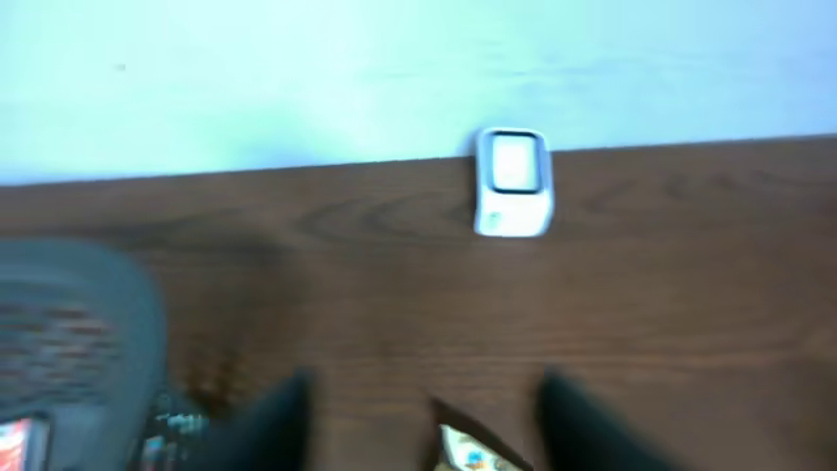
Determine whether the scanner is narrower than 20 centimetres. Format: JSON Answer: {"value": true}
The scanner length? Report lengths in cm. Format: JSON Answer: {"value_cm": 13.5}
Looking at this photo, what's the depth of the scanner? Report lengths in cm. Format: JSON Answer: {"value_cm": 51.9}
